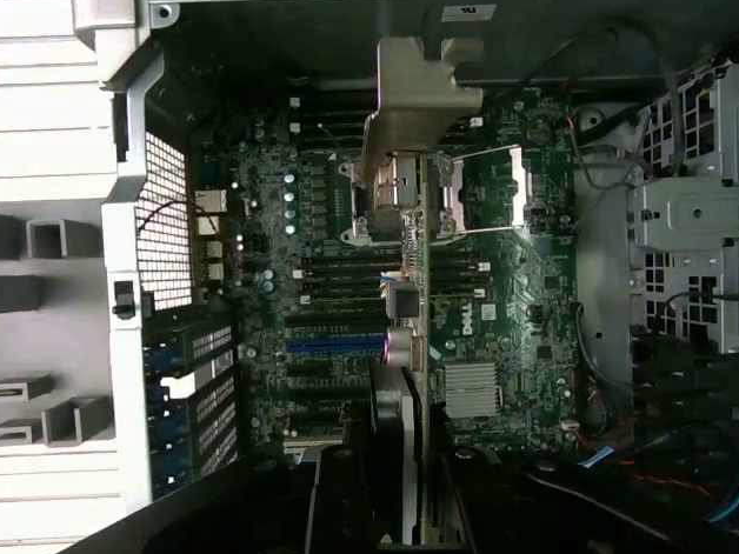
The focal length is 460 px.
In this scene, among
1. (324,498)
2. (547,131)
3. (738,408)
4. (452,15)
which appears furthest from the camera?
(547,131)

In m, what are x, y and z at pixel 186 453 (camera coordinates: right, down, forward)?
(-0.110, 0.107, 0.276)

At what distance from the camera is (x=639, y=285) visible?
1.302ft

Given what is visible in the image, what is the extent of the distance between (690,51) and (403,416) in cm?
37.1

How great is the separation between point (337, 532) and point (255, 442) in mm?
338

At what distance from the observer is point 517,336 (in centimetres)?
38.5

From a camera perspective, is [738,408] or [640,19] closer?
[640,19]

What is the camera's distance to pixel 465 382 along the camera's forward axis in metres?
0.381

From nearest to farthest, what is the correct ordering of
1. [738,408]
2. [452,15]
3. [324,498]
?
1. [324,498]
2. [452,15]
3. [738,408]

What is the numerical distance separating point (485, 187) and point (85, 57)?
362 mm

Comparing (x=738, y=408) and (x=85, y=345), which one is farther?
(x=85, y=345)

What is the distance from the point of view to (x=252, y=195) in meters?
0.382

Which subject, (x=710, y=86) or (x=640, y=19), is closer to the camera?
(x=640, y=19)

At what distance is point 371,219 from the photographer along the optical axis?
0.380 meters

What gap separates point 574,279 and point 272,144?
275mm

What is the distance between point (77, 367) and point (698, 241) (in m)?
0.496

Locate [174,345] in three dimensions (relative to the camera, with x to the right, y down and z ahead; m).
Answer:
(-0.116, 0.041, 0.275)

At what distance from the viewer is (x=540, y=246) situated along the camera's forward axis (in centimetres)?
38.4

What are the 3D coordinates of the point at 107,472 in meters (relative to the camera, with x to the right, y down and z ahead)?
(-0.232, 0.174, 0.405)

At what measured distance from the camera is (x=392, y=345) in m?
0.148

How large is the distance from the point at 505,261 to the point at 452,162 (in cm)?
9.2

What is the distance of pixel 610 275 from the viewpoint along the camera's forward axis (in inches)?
15.71

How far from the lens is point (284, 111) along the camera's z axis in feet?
1.246
